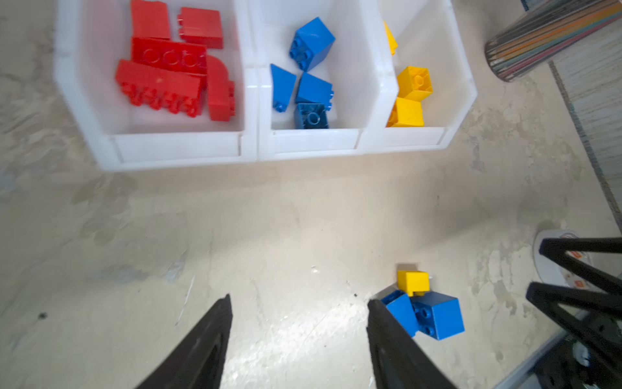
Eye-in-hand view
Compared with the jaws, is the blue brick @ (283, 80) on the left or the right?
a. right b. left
b
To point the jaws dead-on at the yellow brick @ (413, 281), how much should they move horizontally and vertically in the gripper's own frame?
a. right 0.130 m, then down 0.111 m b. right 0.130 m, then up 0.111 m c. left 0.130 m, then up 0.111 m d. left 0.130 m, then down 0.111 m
a
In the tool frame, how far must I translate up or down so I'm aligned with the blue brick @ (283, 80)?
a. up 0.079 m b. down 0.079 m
a
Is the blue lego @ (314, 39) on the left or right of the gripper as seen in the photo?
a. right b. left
a
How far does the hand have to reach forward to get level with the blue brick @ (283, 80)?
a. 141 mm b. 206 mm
b
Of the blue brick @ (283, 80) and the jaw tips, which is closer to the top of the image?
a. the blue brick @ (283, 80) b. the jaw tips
a
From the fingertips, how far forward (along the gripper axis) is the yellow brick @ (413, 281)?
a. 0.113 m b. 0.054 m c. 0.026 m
a
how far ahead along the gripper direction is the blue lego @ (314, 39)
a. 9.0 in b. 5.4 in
a
